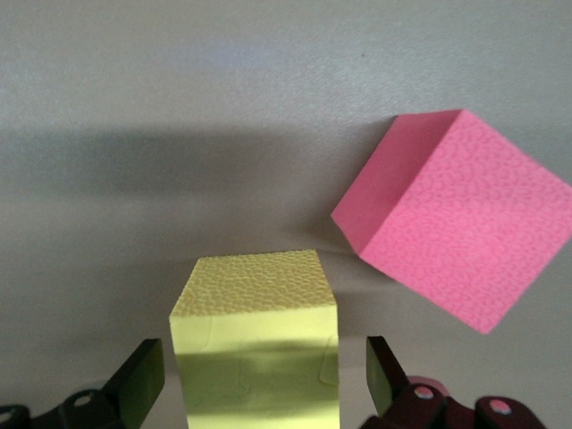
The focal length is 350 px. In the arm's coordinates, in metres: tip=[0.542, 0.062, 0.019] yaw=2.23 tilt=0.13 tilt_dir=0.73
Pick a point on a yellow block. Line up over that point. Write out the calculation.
Yellow block: at (255, 345)
Going straight down, the gripper lands at: (265, 341)
Gap right in the image ≈ -0.001 m
Gap up in the image ≈ 0.022 m
Image right, in the arm's axes = (cos(yaw), sin(yaw)) = (cos(2.23), sin(2.23)) = (-0.612, 0.790)
Image up, in the arm's axes = (-sin(yaw), cos(yaw)) = (-0.790, -0.612)
Move = gap right × image right + gap up × image up = -0.001 × (-0.612, 0.790) + 0.022 × (-0.790, -0.612) = (-0.017, -0.014) m
New position = tip + move = (0.542, 0.062) + (-0.017, -0.014) = (0.525, 0.048) m
Length of the move = √((-0.017)² + (-0.014)²) = 0.022 m
Lined up before moving (within 0.02 m)? 0.022 ≥ 0.02, so no
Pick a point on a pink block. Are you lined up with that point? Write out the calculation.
Pink block: at (456, 219)
Going straight down, the gripper lands at: (265, 341)
Gap right in the image ≈ 0.068 m
Gap up in the image ≈ 0.068 m
Image right, in the arm's axes = (cos(yaw), sin(yaw)) = (cos(2.23), sin(2.23)) = (-0.612, 0.790)
Image up, in the arm's axes = (-sin(yaw), cos(yaw)) = (-0.790, -0.612)
Move = gap right × image right + gap up × image up = 0.068 × (-0.612, 0.790) + 0.068 × (-0.790, -0.612) = (-0.095, 0.012) m
New position = tip + move = (0.542, 0.062) + (-0.095, 0.012) = (0.447, 0.074) m
Length of the move = √((-0.095)² + 0.012²) = 0.096 m
Lined up (within 0.02 m)? 0.096 ≥ 0.02, so no
